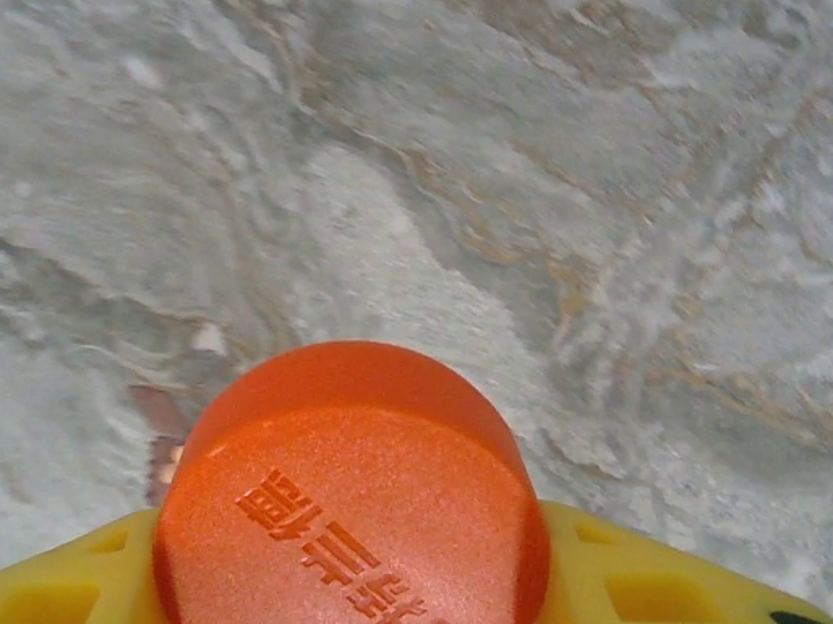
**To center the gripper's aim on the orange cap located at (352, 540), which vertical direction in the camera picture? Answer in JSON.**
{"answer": "up"}

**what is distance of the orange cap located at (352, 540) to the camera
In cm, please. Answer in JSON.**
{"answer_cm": 7.9}

